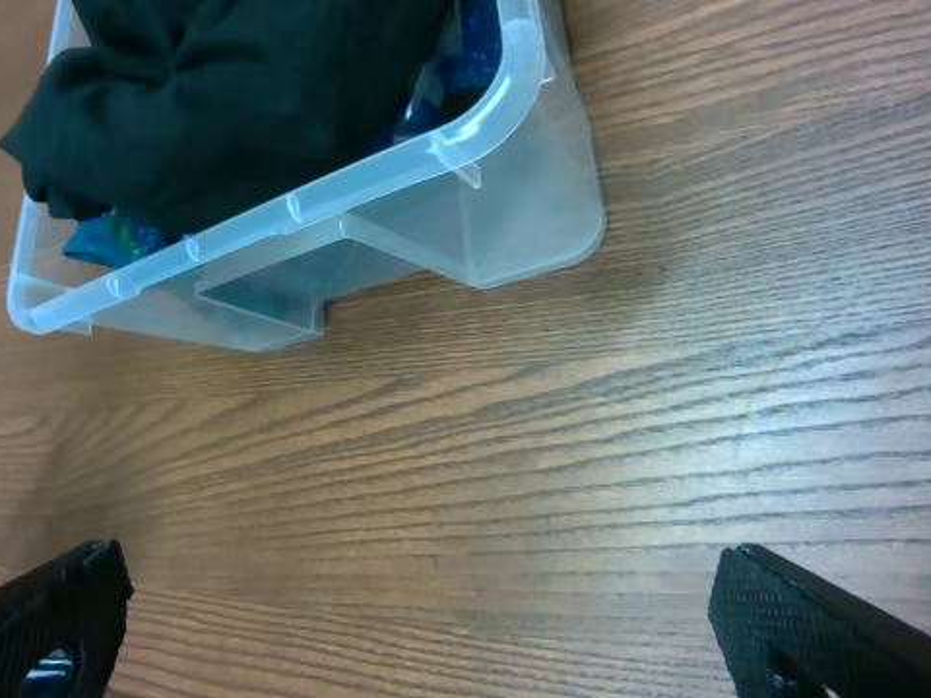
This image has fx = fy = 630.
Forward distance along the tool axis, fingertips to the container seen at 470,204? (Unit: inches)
6.7 in
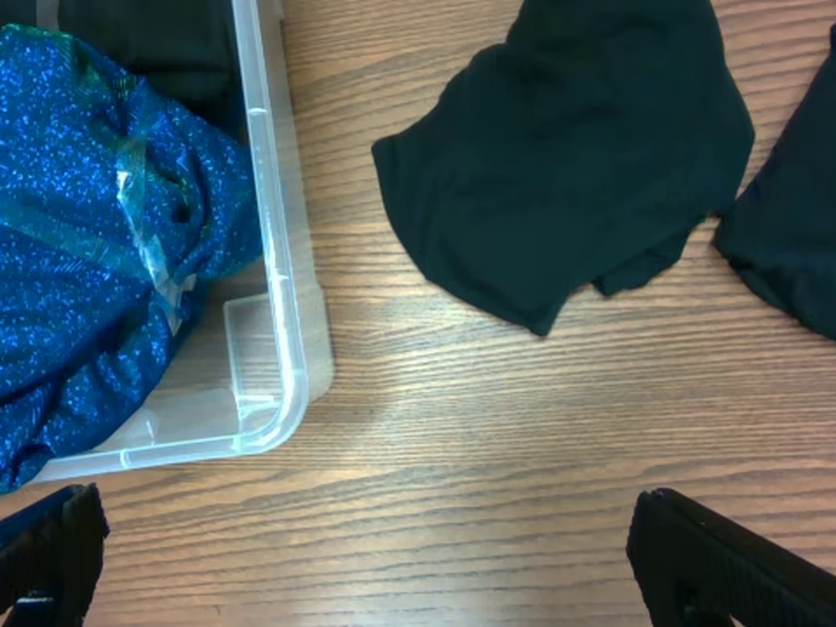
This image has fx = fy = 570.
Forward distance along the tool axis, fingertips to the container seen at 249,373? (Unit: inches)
10.3 in
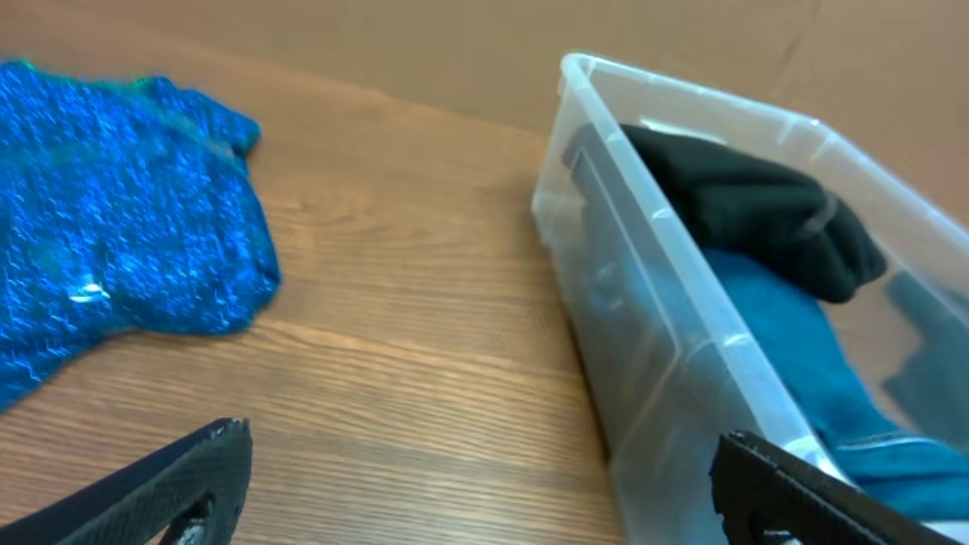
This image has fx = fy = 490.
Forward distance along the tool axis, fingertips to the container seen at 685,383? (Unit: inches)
3.9 in
